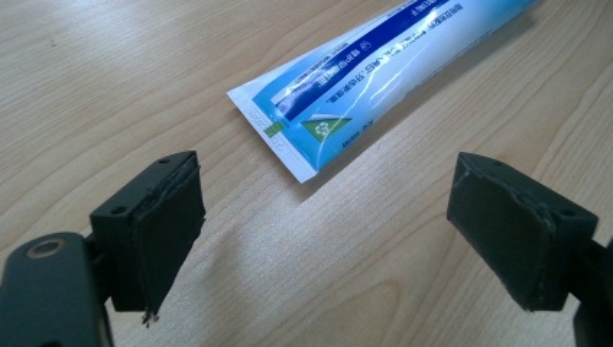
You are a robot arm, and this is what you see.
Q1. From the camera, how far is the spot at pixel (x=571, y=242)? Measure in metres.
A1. 0.064

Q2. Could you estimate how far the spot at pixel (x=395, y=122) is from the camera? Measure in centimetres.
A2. 15.1

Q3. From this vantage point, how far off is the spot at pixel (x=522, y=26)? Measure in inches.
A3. 7.4

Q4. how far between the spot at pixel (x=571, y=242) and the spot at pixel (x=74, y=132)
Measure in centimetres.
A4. 18.4

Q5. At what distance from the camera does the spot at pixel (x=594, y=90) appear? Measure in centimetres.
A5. 16.5

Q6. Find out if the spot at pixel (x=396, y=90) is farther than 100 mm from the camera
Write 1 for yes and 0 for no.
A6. 1

